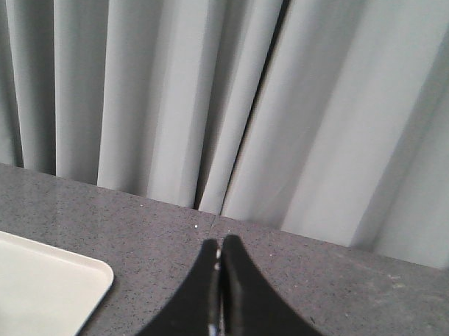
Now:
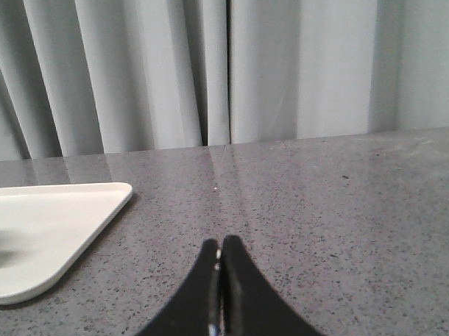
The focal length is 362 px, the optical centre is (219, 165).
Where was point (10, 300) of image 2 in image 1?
out of view
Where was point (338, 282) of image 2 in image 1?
out of view
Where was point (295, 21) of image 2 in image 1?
[316, 126]
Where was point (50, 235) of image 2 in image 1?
[25, 325]
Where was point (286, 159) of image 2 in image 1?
[266, 266]
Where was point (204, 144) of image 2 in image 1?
[195, 208]
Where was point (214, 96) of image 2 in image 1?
[218, 171]
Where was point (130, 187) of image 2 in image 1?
[112, 272]
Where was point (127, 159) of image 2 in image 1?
[118, 206]
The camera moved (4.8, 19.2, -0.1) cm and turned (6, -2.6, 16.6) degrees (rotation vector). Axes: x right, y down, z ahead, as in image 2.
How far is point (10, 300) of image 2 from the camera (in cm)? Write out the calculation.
Match in image 1: out of view, so can't triangulate
Depth by eye ≈ 27.8 cm
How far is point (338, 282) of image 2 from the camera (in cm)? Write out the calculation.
Match in image 1: out of view, so can't triangulate
Depth by eye ≈ 26.8 cm
